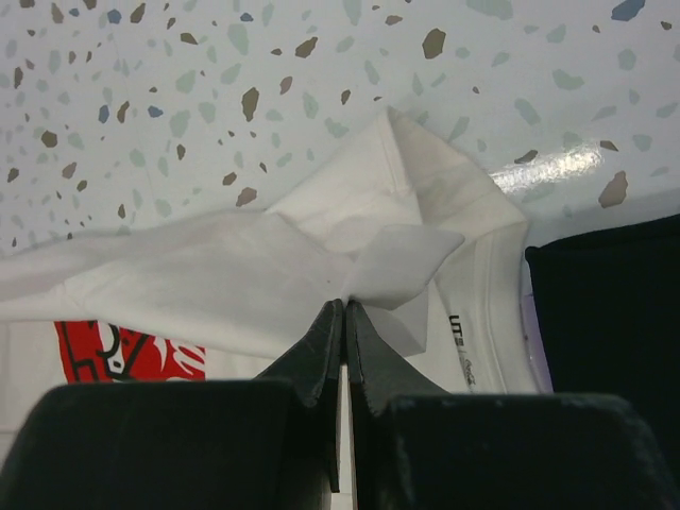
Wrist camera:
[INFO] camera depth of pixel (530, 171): 26.0 cm
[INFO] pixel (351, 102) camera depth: 29.1 cm
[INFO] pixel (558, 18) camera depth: 24.8 cm
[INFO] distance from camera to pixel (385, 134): 25.5 cm
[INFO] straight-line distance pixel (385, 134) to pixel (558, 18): 12.4 cm
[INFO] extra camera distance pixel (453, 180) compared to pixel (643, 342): 6.5 cm
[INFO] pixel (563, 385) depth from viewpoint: 22.0 cm
